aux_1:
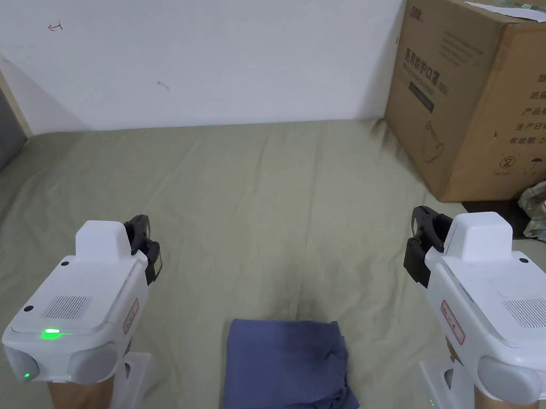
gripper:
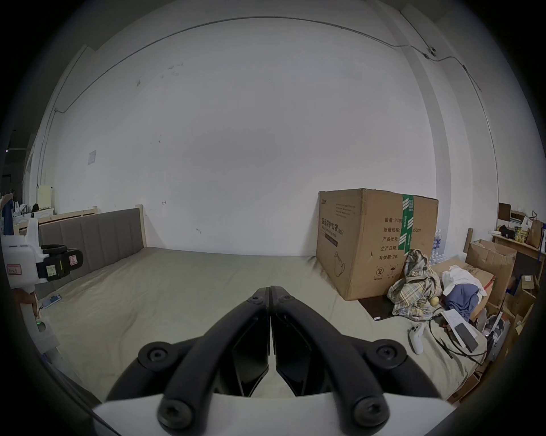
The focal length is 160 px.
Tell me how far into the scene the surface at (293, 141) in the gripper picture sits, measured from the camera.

1113 millimeters

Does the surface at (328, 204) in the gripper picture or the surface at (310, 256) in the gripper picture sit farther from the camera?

the surface at (310, 256) in the gripper picture

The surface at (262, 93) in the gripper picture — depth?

1051 millimeters

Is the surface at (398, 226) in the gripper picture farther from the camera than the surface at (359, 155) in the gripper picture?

no

